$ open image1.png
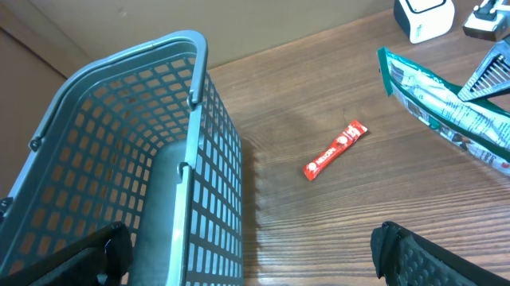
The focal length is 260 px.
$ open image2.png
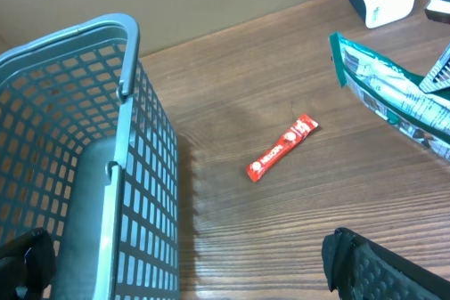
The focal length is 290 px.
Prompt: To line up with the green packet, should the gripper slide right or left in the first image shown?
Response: Right.

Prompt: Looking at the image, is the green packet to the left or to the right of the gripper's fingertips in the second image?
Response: Right.

